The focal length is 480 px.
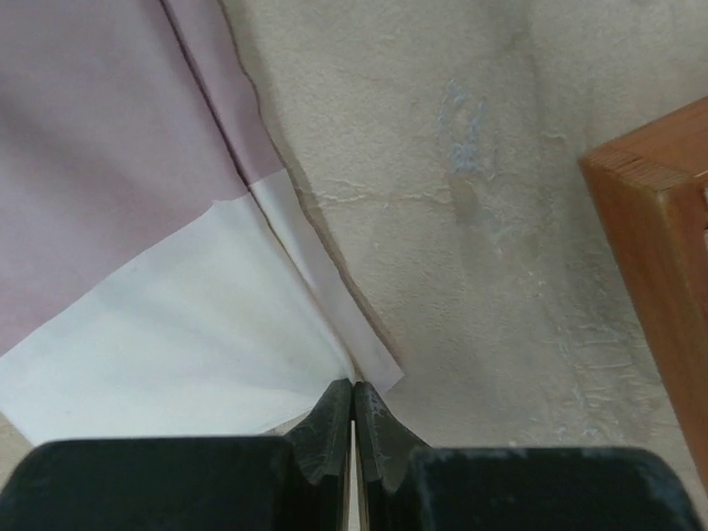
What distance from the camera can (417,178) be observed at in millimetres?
137

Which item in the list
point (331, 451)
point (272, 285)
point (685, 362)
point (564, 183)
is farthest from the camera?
point (272, 285)

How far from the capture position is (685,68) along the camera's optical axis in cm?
11.7

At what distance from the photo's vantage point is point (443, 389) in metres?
0.16

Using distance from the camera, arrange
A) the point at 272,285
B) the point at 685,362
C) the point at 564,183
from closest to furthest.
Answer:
the point at 685,362 → the point at 564,183 → the point at 272,285

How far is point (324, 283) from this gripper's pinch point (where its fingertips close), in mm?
34

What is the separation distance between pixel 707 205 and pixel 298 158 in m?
0.10

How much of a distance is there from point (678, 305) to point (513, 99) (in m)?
0.07

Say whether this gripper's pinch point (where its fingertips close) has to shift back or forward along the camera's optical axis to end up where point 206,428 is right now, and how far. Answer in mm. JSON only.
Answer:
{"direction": "forward", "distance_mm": 31}

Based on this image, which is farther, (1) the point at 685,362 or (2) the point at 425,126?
(2) the point at 425,126

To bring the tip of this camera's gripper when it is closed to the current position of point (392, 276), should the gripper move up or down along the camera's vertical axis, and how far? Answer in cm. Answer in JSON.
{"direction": "up", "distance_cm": 3.5}

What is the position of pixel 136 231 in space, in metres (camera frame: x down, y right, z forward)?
(-0.011, -0.070, 0.154)

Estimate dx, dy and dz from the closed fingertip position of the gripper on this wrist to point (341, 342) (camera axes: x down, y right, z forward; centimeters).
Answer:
(-1.3, -0.4, 0.9)

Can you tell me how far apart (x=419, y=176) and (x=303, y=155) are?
34 mm

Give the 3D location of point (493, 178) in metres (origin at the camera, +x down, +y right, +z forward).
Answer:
(-0.024, 0.039, 0.133)

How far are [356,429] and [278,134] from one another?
8.4 cm

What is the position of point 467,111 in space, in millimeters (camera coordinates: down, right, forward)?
(-41, 30, 129)

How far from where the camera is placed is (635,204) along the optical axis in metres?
0.10

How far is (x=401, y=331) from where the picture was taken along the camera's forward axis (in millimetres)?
154

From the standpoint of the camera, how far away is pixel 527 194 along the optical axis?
133 mm

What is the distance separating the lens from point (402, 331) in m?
0.15

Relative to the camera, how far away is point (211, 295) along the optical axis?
0.513ft

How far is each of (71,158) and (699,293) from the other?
0.17 metres

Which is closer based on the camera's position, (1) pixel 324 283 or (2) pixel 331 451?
(2) pixel 331 451

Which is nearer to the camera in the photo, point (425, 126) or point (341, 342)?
point (425, 126)

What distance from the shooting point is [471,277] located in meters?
0.14

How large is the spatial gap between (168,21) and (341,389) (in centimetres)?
11.0
